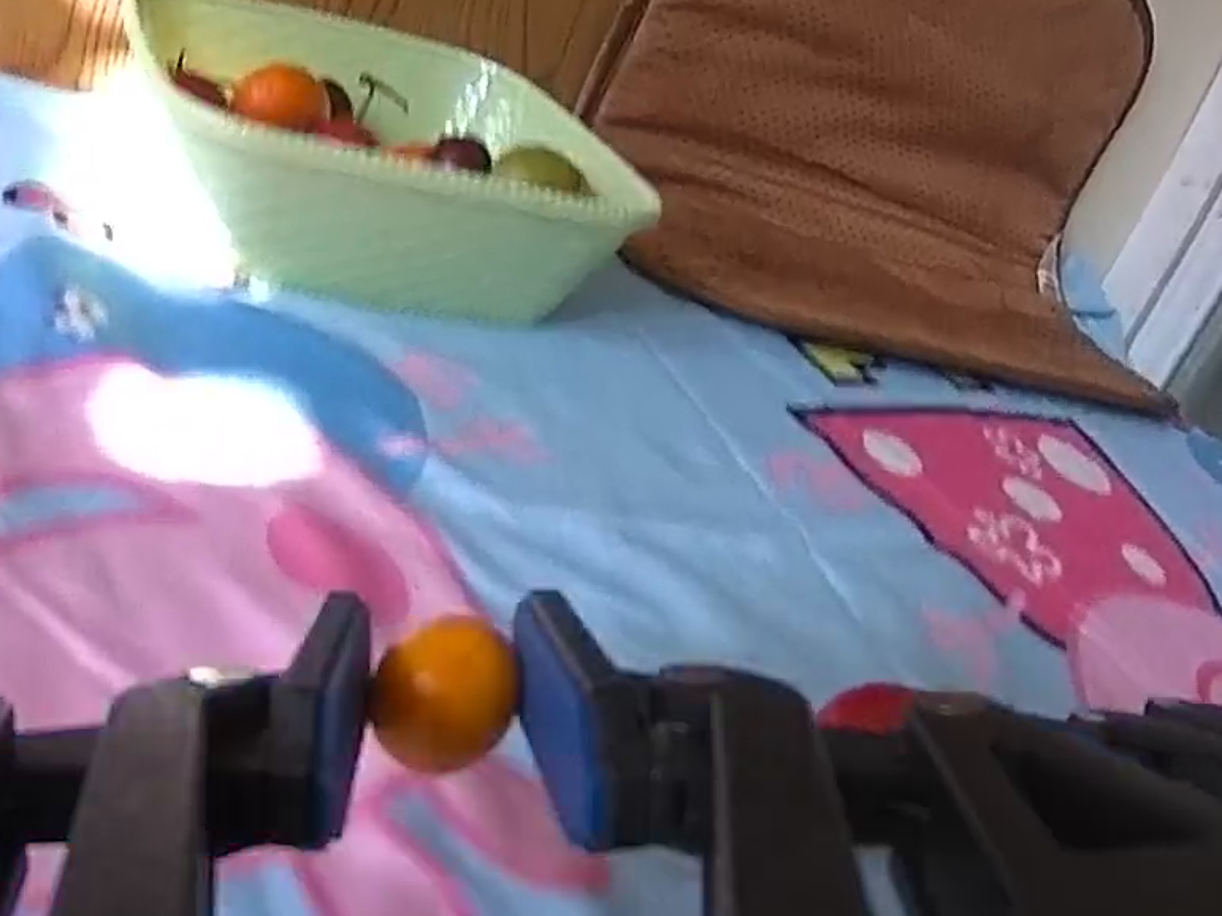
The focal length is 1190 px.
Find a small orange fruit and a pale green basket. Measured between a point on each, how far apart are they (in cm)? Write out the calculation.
Small orange fruit: at (444, 693), depth ≈ 14.4 cm
Pale green basket: at (330, 221), depth ≈ 34.5 cm
Offset in the image plane ≈ 8.8 cm
Depth offset = 34.5 - 14.4 = 20.1 cm
Total distance = √(offset in the image plane² + depth offset²) = √(8.8² + 20.1²) = 21.9 cm
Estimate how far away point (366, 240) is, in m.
0.35
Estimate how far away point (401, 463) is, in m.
0.30
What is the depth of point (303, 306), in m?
0.36
